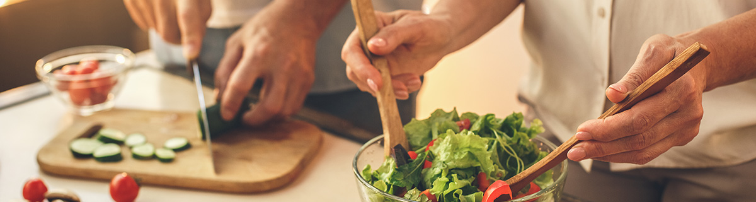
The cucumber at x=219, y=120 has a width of 3.9 cm.
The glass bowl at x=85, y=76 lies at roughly 107.2 cm from the camera.
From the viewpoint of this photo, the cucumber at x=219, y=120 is 97.9 cm away.
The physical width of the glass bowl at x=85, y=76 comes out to 14.4 cm.
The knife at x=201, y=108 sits 91.7 cm from the camera.
